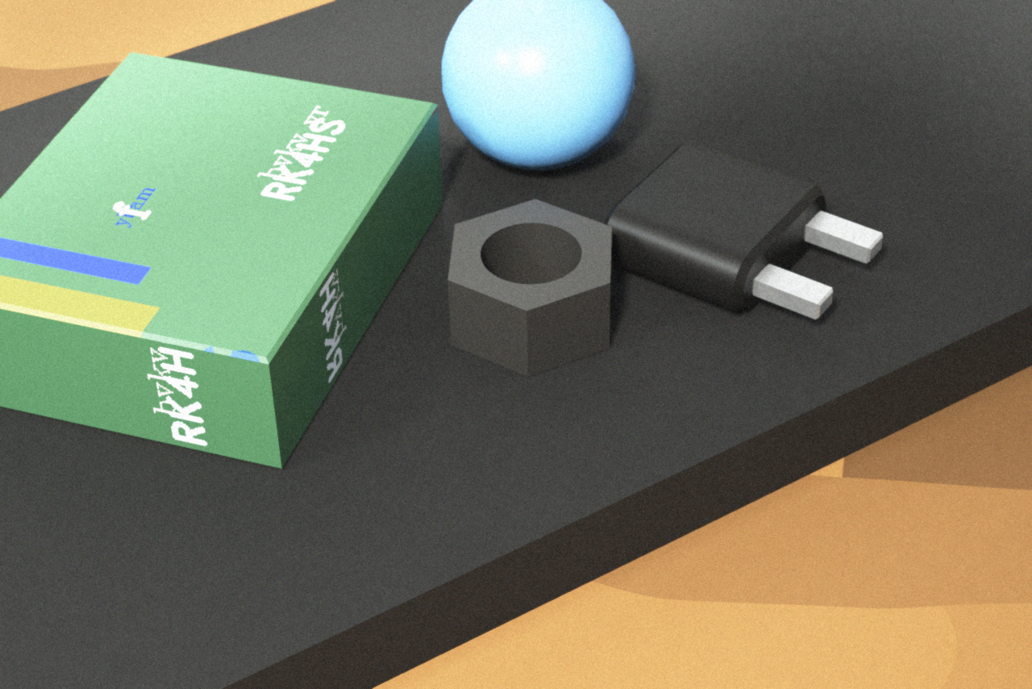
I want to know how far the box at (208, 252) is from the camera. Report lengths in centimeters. 39.7 cm
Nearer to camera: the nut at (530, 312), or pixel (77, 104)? the nut at (530, 312)
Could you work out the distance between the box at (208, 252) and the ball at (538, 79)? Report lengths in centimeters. 8.3 cm
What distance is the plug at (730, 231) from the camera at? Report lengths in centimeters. 41.9 cm
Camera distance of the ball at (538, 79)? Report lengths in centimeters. 43.4 cm
